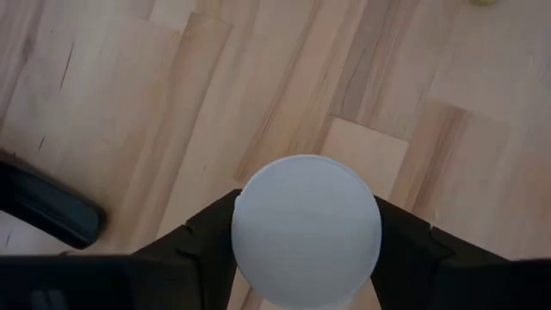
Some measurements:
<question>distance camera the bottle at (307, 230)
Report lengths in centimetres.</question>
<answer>Looks like 7.9 centimetres.</answer>
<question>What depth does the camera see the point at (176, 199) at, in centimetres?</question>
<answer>15.6 centimetres from the camera.</answer>
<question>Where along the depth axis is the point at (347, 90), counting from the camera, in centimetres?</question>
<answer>Roughly 14.9 centimetres.</answer>
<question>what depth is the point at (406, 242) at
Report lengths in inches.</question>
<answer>About 2.7 inches.</answer>
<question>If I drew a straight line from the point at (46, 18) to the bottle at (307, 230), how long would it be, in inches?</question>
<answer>Around 7.6 inches.</answer>
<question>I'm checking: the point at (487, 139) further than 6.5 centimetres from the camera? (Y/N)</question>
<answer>Y</answer>
